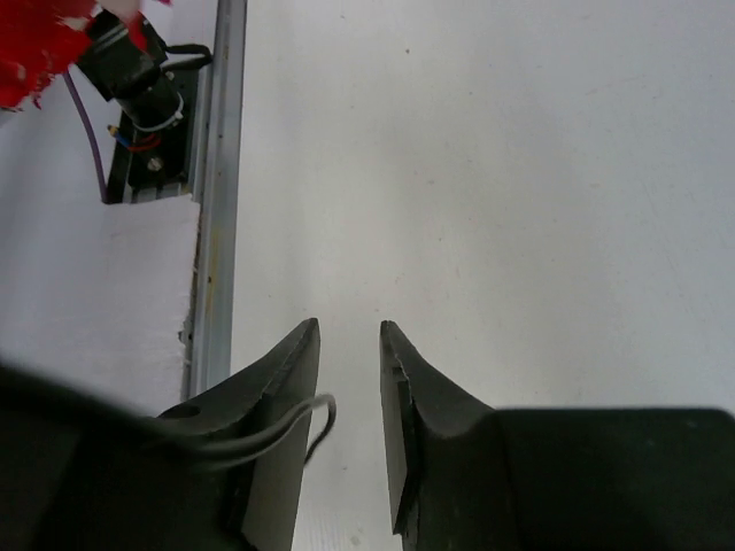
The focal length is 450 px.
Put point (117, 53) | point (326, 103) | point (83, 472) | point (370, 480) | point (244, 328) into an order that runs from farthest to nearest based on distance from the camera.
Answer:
point (326, 103) > point (117, 53) > point (244, 328) > point (370, 480) > point (83, 472)

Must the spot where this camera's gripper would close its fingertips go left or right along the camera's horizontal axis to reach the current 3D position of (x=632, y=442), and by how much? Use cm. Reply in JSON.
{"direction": "right", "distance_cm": 2.6}

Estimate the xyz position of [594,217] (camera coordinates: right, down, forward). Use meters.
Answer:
(0.202, -0.058, 0.399)

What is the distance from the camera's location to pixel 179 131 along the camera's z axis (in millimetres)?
534

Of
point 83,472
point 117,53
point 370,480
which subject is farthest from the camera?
point 117,53

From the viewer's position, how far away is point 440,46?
531mm

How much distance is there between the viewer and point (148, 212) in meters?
0.492

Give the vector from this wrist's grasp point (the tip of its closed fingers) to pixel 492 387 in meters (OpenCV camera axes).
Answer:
(0.103, 0.065, 0.200)

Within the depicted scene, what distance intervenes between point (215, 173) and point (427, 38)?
302 mm

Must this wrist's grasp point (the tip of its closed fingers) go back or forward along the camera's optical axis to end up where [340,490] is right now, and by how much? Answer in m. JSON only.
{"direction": "forward", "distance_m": 0.186}

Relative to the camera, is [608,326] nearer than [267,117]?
Yes

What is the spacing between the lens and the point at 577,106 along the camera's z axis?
45.8cm

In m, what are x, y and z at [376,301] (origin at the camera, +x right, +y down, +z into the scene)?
(0.007, 0.017, 0.398)

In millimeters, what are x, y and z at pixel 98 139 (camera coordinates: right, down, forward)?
(-340, -181, 562)

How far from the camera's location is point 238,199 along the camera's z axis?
0.478 metres

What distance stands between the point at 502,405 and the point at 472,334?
0.061 m

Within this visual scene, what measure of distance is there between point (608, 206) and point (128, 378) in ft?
1.511

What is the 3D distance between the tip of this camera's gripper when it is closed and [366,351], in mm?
234

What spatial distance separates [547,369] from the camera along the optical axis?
1.145ft

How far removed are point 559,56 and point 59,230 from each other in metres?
0.593

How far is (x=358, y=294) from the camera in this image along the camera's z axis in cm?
40.4

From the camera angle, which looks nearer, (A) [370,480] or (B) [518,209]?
(A) [370,480]

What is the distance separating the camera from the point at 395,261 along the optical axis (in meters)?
0.413

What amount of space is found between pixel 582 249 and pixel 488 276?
84 mm

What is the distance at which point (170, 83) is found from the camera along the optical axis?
51.2cm

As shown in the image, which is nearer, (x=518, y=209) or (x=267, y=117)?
(x=518, y=209)

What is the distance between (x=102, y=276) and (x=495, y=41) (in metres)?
0.507
